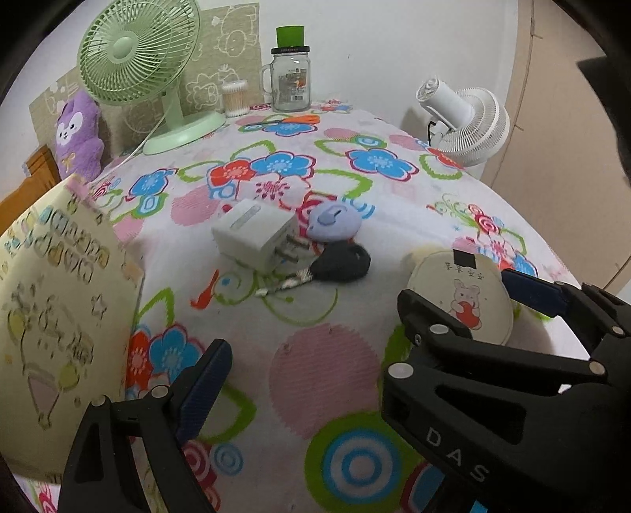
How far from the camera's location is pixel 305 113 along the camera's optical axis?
38.6 centimetres

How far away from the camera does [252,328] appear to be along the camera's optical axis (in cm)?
12.9

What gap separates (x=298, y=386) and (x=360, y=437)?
0.04 meters

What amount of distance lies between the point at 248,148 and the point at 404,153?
0.665 ft

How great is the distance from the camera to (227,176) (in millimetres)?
232

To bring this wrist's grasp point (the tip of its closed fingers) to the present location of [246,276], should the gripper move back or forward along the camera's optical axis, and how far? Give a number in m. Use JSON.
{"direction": "forward", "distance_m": 0.021}

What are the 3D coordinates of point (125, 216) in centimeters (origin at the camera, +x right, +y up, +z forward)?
(-21.3, 6.6, 20.1)

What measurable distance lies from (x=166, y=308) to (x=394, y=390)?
0.466ft

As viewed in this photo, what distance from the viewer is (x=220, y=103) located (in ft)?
1.37

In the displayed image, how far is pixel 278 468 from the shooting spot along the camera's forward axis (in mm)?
85

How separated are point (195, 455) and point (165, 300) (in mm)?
100

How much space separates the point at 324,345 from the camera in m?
0.12

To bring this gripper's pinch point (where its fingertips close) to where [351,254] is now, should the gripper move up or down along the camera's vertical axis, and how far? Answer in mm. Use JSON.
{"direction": "up", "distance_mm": 49}

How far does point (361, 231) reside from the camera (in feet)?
0.57

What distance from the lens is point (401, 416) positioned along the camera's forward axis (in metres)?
0.06

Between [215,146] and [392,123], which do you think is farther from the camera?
[392,123]

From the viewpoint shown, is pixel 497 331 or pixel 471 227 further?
pixel 471 227

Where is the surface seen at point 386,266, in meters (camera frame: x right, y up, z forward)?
(0.045, 0.006, 0.155)

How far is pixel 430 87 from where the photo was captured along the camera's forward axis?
0.45 metres

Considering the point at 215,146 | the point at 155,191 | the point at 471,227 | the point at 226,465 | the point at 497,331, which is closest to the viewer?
the point at 226,465

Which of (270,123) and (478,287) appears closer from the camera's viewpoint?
(478,287)

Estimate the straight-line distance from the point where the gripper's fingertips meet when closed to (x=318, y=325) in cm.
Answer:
0.8

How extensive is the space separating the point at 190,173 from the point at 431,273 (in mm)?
277

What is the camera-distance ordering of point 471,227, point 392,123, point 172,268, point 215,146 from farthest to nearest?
1. point 392,123
2. point 215,146
3. point 471,227
4. point 172,268

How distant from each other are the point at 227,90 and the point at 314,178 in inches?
13.84

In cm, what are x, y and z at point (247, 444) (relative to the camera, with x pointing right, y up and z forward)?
(-3.3, -8.0, 9.1)

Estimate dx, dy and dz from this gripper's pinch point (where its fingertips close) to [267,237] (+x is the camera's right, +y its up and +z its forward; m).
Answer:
(-0.029, 0.057, 0.008)
